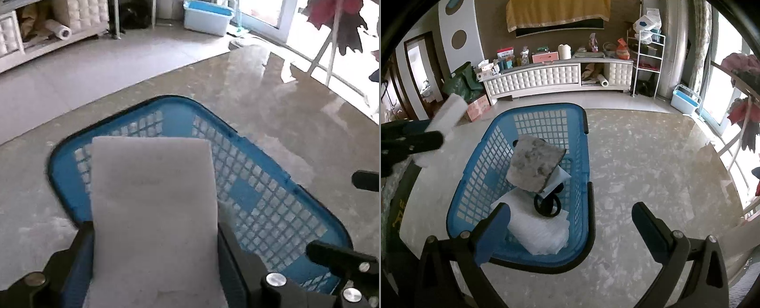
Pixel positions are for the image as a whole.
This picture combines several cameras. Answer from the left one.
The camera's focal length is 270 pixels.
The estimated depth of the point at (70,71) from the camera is 1.286 metres.
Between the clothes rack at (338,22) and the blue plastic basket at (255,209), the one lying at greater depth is the clothes rack.
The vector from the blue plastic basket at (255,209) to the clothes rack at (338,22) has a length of 0.827 metres.
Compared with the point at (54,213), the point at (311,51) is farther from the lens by 1.367 metres.
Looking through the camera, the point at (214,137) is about 0.298 metres away.
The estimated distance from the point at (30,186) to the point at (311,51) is 1.907 metres.
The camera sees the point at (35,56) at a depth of 1.283 metres.
